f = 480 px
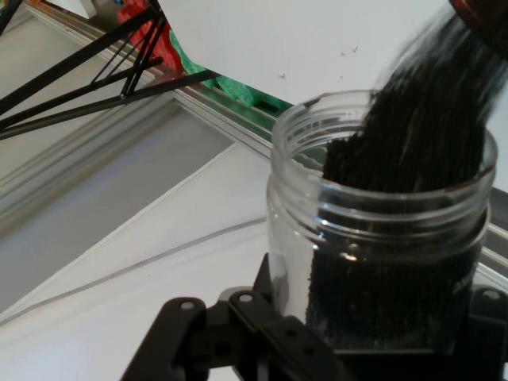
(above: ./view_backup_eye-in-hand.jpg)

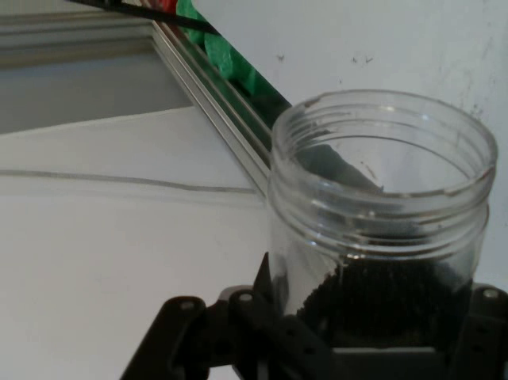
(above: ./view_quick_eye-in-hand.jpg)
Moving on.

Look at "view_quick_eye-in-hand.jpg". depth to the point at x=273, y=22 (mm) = 542
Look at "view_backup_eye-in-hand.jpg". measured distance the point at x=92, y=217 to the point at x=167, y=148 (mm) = 210
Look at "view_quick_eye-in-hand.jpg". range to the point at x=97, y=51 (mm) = 1005
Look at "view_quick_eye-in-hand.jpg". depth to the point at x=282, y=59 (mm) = 542
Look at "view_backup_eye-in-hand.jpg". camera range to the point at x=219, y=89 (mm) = 974
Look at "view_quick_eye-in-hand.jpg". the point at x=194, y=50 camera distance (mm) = 937
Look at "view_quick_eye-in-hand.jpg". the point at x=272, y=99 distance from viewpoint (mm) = 876
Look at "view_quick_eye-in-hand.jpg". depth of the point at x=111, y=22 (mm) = 1020
